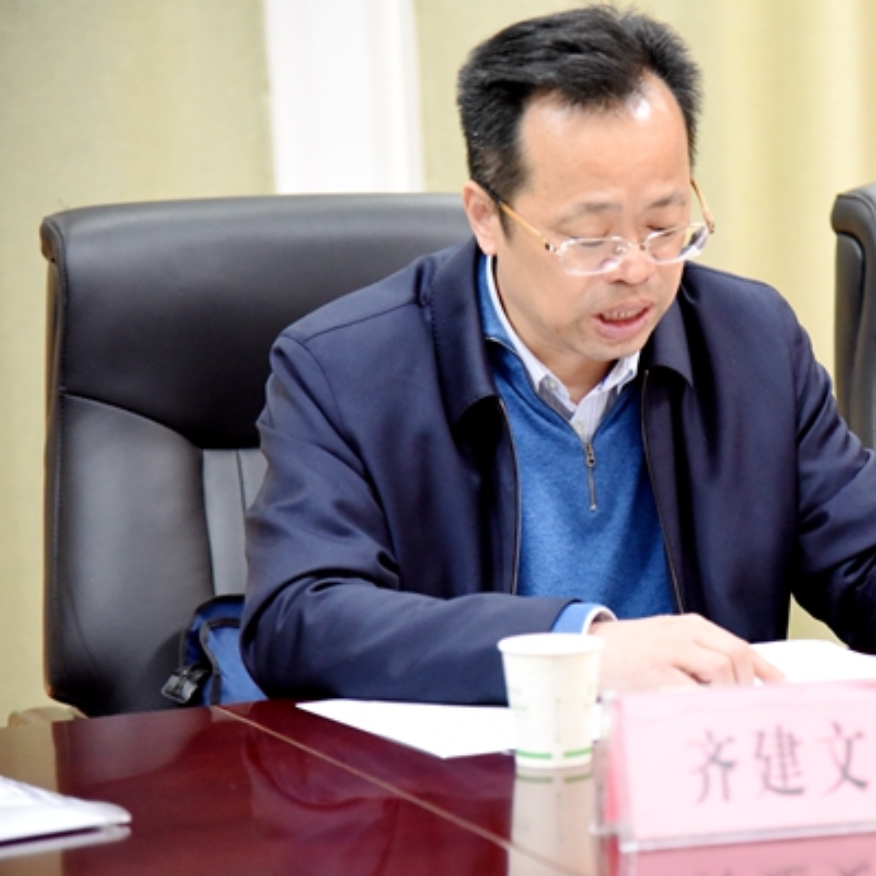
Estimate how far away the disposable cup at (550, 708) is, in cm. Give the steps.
Edges: (550, 633), (550, 768)
True size ≈ 9.4 cm
Size in pixels = 768 - 633 = 135 px
Focal length ≈ 4010 px
Distance from the camera = focal length * true size / size in pixels = 4010 * 9.4 / 135 = 279.2 cm
